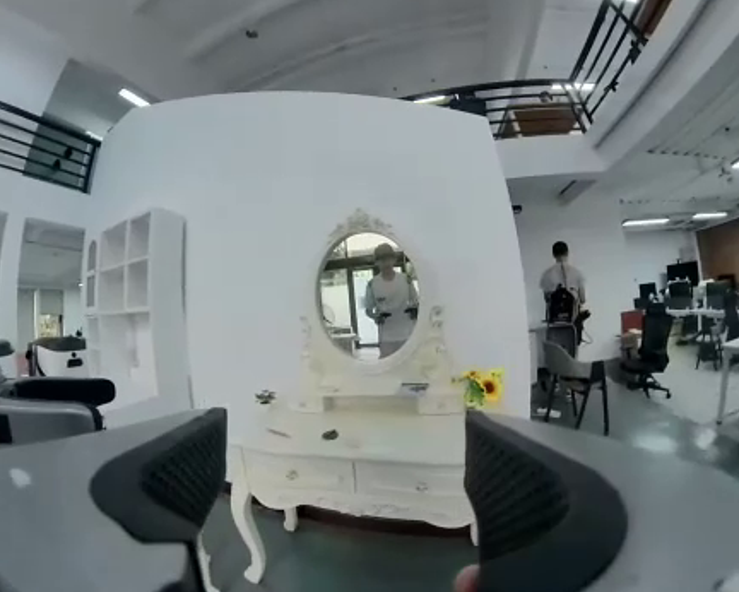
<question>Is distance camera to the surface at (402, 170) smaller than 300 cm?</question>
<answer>Yes.</answer>
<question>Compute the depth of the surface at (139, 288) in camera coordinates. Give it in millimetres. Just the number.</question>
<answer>1277</answer>
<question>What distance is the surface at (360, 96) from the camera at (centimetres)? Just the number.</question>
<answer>121.7</answer>
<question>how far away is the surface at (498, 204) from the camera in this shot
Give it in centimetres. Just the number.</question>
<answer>105.9</answer>
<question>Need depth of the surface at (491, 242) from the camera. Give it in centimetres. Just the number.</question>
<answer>105.8</answer>
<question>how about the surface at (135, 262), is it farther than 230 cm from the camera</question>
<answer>No.</answer>
